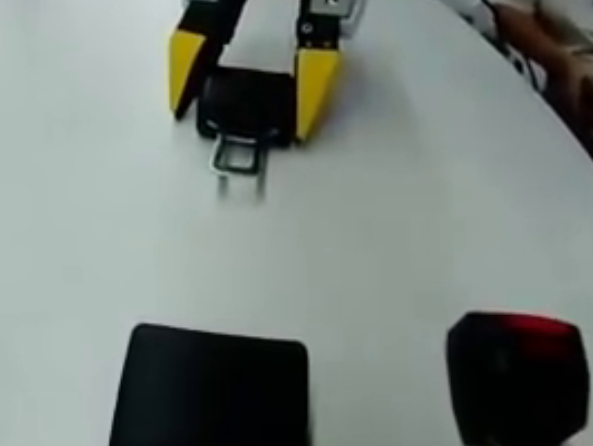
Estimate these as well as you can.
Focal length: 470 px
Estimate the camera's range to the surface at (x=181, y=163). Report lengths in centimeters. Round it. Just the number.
22
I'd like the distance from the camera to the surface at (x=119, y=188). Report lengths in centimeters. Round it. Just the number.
20
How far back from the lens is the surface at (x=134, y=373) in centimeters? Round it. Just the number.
10
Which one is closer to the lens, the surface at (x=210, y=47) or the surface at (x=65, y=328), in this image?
surface at (x=65, y=328)
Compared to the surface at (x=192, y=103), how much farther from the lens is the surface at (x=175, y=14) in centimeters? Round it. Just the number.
13
